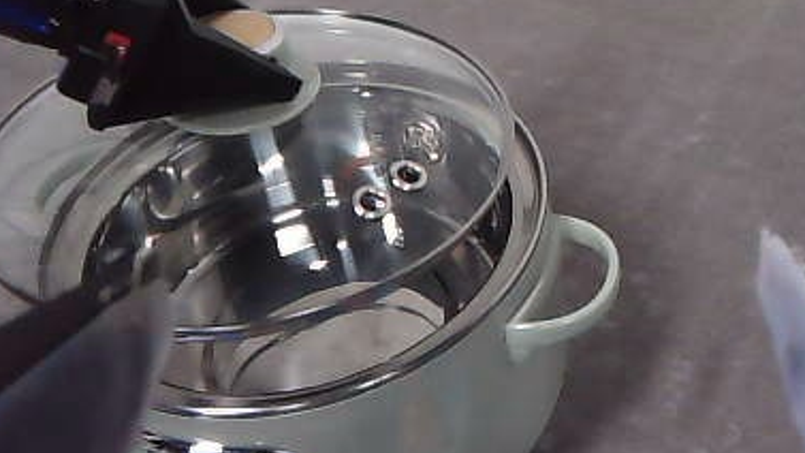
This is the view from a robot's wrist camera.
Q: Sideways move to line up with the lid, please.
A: Seen from the wrist camera, the lid is offset from the fingertips by 98 mm to the left.
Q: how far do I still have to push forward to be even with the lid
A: Depth-wise, along the approach, the lid lies in front of the fingers by 352 mm.
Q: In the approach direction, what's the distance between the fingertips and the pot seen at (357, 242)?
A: The forward distance from the fingertips along the tool axis to the pot is 352 mm.
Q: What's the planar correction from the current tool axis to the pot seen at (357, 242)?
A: To center the pot seen at (357, 242) on the tool axis, the gripper moves 62 mm to the left and 199 mm down.
